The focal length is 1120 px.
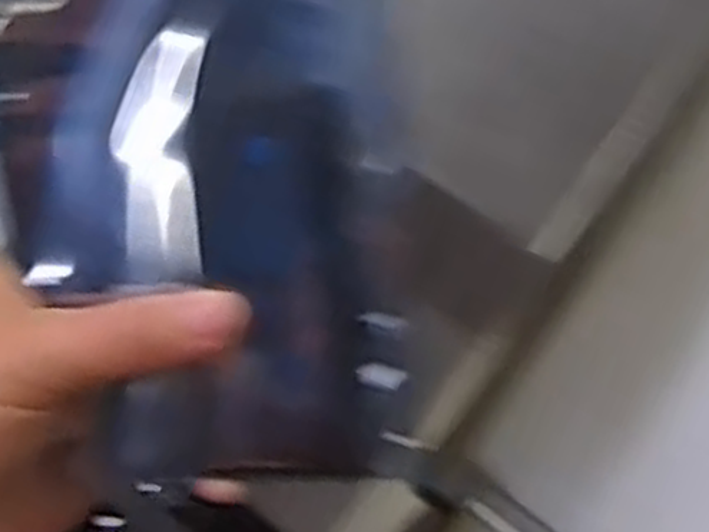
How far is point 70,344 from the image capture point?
0.281 meters

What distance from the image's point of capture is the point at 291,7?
0.287 metres

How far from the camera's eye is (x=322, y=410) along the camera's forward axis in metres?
0.304

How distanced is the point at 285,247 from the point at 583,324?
38.9cm

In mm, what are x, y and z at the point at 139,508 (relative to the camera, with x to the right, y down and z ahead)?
(-83, 92, 428)

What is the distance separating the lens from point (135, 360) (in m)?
0.283

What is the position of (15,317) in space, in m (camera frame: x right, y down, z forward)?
(-0.090, 0.014, 0.288)

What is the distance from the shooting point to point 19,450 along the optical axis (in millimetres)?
284

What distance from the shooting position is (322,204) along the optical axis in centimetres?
30.0

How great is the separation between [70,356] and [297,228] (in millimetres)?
69

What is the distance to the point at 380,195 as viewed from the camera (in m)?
0.300

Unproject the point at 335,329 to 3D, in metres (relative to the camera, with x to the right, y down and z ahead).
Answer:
(-0.006, 0.016, 0.302)

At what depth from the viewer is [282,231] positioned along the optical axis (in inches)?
11.86

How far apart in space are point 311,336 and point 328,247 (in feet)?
0.079

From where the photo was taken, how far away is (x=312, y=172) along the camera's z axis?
299 mm
